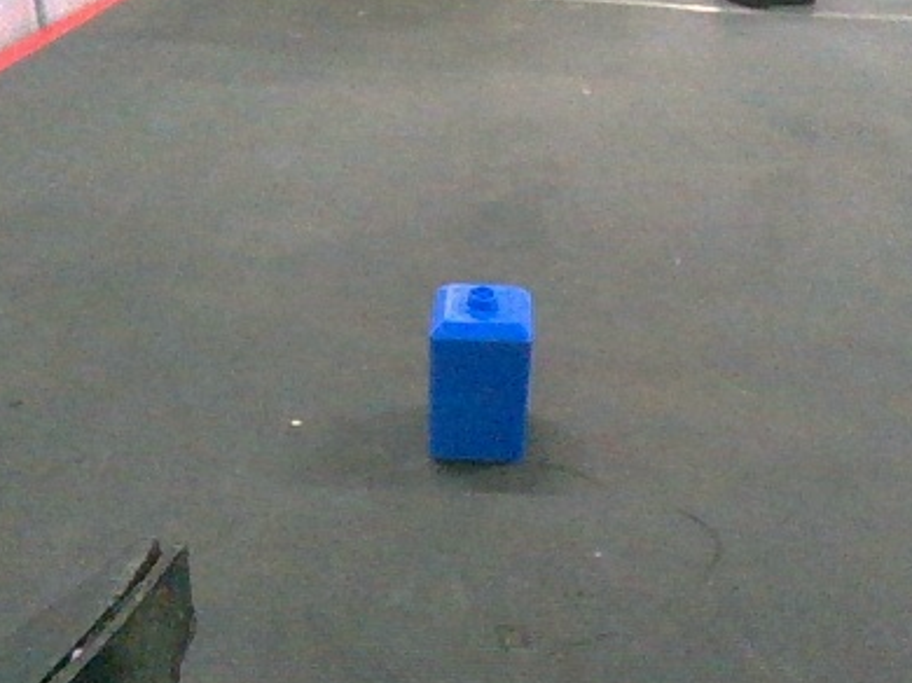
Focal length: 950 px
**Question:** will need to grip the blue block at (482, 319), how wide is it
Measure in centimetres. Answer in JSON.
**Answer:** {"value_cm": 4.4}

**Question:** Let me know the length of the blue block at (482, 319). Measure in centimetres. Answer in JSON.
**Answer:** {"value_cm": 8.4}

